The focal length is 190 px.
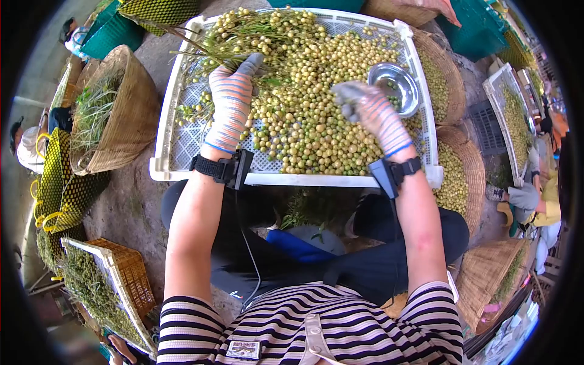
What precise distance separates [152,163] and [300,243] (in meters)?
0.479

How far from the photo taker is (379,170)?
28.0 cm

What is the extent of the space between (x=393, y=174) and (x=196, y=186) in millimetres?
297

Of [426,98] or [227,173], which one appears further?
[426,98]

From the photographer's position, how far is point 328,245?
1.845ft

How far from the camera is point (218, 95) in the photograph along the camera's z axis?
22.5 cm

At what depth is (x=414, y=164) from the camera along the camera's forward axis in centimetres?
26.4

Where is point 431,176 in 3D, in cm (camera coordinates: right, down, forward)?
(41.5, -0.7, 43.3)

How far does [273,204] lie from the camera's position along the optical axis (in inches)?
26.95

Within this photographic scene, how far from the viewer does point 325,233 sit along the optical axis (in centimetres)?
57.3

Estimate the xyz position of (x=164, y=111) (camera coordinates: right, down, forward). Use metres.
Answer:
(-0.371, -0.201, 0.444)

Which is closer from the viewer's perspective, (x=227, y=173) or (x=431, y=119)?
(x=227, y=173)

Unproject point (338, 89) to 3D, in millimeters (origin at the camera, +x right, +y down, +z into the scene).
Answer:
(96, -173, 323)

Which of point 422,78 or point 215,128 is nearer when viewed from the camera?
point 215,128

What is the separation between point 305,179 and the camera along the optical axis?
420 mm

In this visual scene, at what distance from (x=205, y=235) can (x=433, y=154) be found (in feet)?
1.930

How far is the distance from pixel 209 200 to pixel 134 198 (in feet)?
2.954

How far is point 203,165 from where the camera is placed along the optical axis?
0.237 meters

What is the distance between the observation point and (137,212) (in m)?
0.745

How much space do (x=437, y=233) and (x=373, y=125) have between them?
223 millimetres

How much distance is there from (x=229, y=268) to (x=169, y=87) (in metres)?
0.543
